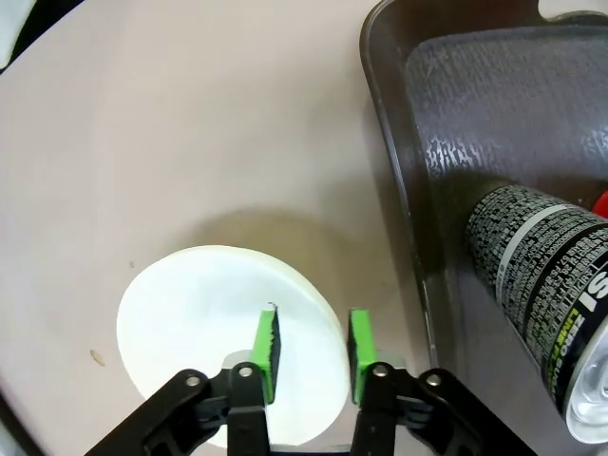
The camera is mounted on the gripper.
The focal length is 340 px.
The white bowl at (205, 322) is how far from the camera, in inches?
Approximately 6.2 in
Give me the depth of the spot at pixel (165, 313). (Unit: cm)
Approximately 15.0 cm
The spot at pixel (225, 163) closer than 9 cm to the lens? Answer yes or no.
No
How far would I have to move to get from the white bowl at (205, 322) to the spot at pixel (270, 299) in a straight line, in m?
Approximately 0.039 m
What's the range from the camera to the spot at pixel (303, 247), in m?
Approximately 0.176 m
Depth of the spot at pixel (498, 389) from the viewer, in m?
Approximately 0.183 m
